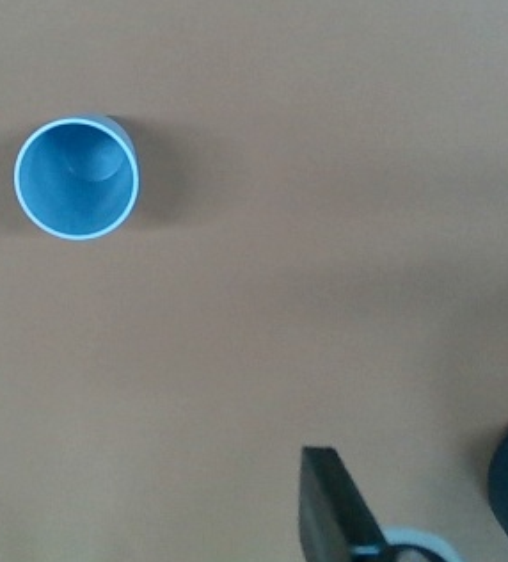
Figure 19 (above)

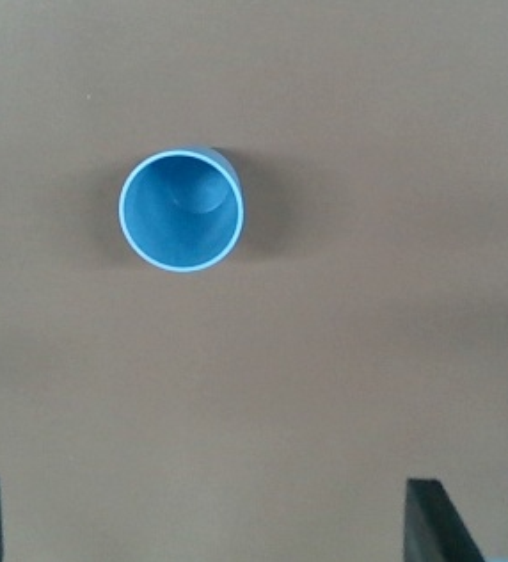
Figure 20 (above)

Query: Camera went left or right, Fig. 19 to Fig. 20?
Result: left
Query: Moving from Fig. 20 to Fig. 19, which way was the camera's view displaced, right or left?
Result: right
